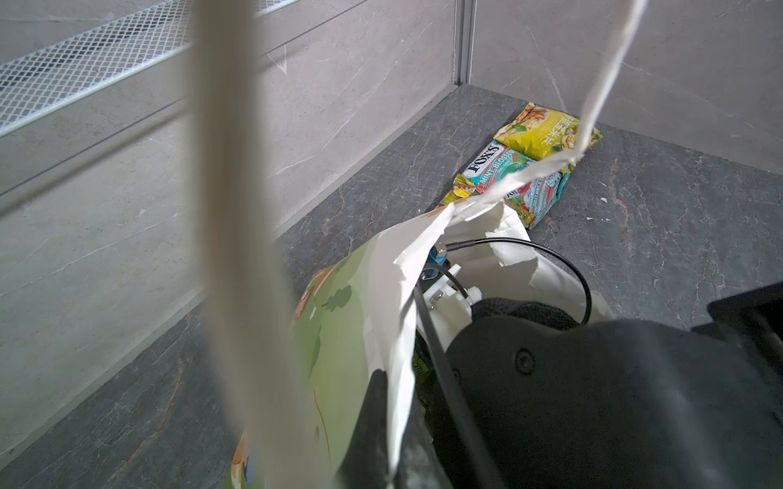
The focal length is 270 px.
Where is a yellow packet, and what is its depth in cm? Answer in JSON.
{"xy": [542, 131], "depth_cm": 47.3}
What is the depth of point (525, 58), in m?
0.609
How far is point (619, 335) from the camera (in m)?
0.059
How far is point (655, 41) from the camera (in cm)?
46.3
